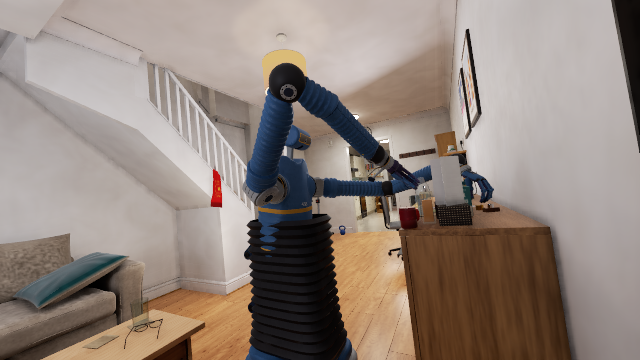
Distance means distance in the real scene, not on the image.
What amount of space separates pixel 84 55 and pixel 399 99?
3800mm

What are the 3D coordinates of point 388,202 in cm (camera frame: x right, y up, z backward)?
(267.6, -87.9, -916.3)

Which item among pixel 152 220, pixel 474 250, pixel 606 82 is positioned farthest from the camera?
pixel 152 220

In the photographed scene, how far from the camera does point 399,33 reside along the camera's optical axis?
2.202 meters

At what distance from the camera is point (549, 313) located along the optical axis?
66.0cm

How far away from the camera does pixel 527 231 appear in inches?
26.84

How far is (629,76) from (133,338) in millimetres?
1706

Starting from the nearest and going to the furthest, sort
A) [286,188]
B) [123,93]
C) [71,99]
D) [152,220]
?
1. [286,188]
2. [71,99]
3. [123,93]
4. [152,220]

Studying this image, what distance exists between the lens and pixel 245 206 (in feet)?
9.869

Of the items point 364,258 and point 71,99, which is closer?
point 71,99

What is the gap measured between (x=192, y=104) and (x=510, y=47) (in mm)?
2708

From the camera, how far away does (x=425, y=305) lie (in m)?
0.809

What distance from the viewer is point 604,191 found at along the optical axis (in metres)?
0.417

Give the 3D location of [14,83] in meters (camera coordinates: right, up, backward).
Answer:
(-2.613, 0.825, -2.006)

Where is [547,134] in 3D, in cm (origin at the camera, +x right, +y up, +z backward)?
(58.6, 11.7, -60.4)

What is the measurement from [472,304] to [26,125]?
3408 mm

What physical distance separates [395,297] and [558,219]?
5.899ft

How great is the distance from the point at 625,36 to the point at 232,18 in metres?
2.196

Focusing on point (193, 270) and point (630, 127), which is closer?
point (630, 127)

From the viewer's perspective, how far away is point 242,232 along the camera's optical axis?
9.575ft

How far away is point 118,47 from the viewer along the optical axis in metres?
1.947

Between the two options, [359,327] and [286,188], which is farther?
[359,327]

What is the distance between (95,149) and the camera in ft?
7.952
